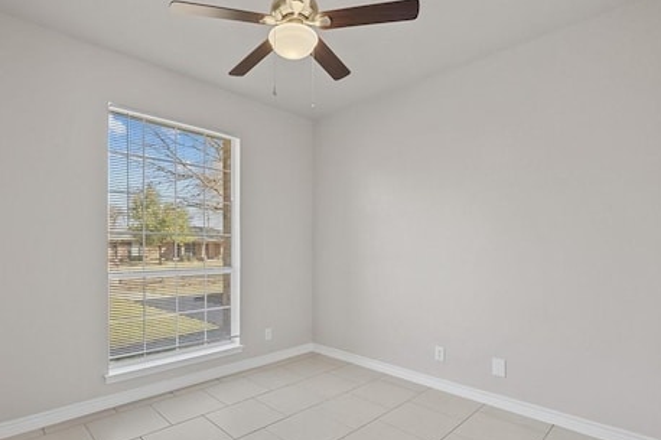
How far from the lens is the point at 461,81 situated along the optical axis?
3325 millimetres

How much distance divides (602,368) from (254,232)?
2968 mm

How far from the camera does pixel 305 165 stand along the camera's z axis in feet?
14.5

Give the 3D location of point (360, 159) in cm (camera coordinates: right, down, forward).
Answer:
(29, -61, 403)

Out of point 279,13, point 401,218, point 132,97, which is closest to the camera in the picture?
point 279,13

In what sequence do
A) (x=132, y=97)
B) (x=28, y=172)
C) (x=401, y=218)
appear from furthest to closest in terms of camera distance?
1. (x=401, y=218)
2. (x=132, y=97)
3. (x=28, y=172)

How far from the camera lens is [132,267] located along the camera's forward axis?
298cm

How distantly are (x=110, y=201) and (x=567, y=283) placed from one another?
134 inches

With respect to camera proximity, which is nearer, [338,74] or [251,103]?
[338,74]

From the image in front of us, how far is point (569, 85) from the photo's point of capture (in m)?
2.79

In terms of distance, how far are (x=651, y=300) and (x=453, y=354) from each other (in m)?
1.35

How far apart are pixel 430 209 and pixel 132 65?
108 inches

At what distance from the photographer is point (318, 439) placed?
237 centimetres

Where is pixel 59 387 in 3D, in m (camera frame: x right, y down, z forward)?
(-1.92, 1.18, 2.46)

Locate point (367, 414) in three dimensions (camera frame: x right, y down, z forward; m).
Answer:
(0.26, 1.45, 2.76)

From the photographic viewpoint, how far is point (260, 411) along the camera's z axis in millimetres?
2727

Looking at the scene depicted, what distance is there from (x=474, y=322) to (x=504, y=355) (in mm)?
316

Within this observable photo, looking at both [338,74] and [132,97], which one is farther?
[132,97]

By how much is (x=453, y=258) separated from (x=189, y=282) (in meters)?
2.35

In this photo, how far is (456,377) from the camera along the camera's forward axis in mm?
3180

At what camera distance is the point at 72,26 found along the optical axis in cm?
258

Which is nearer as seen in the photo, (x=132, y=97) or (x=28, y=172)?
(x=28, y=172)

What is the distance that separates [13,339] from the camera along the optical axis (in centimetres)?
229
